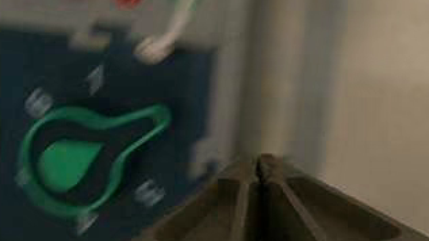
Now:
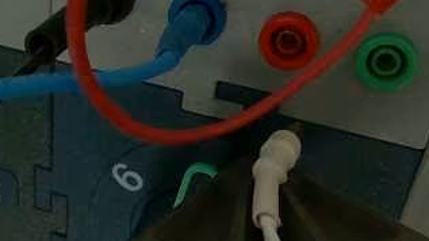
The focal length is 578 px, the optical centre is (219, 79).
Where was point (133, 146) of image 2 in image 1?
[44, 77]
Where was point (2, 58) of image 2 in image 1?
out of view
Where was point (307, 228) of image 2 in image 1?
on the gripper
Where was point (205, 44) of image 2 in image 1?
out of view
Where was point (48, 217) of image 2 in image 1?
out of view
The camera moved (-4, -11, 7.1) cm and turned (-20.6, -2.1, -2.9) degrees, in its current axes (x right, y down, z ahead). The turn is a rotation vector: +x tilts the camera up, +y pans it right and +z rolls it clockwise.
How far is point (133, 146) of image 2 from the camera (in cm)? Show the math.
Same point in image 1: (44, 77)
Lens distortion: small
Without the rotation = (44, 77) rotated by (20.6, 2.1, 2.9) degrees = (61, -148)
Disparity in y = -148 - 146 = -294 px
Pixels from centre = -148 - 79 = -227 px
Depth = (focal length × move down - pixels from centre × move ahead) / disparity = (578 × (-11) - (-227) × 7.1) / (-294) = (-6358 - (-1611.7)) / (-294) = -4746.3 / (-294) = 16.1 cm
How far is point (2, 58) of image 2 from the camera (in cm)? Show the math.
Same point in image 1: out of view, so can't triangulate
Estimated depth ≈ 15.7 cm
